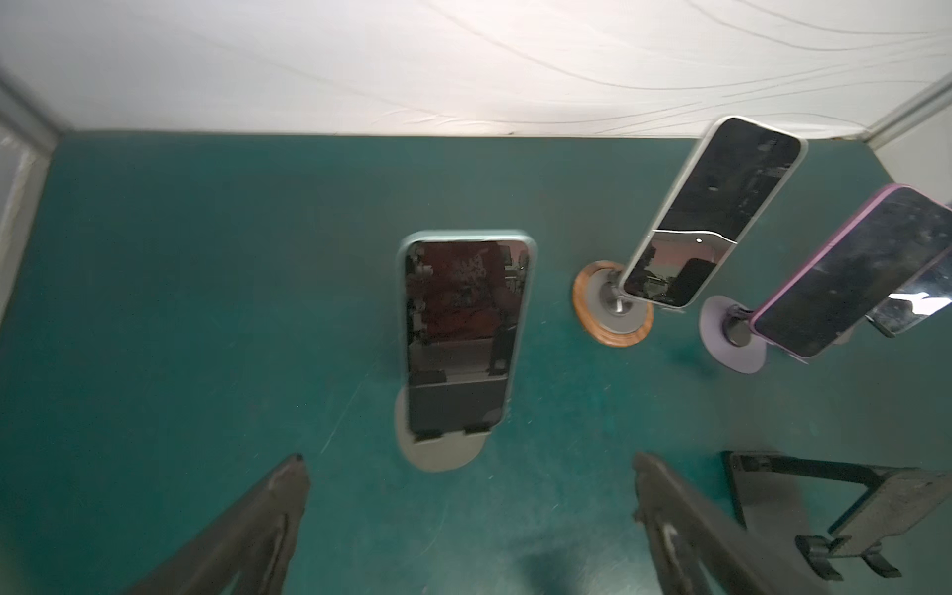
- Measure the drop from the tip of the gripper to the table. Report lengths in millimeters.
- 217 millimetres
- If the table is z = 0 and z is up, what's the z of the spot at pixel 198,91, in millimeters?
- 33 millimetres
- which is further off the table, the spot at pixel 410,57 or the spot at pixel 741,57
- the spot at pixel 741,57
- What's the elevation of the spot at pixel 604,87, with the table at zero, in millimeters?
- 62 millimetres
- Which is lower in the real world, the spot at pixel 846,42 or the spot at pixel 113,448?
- the spot at pixel 113,448
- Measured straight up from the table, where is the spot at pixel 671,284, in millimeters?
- 84 millimetres
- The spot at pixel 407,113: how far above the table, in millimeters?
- 16 millimetres
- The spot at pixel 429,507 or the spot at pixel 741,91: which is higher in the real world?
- the spot at pixel 741,91
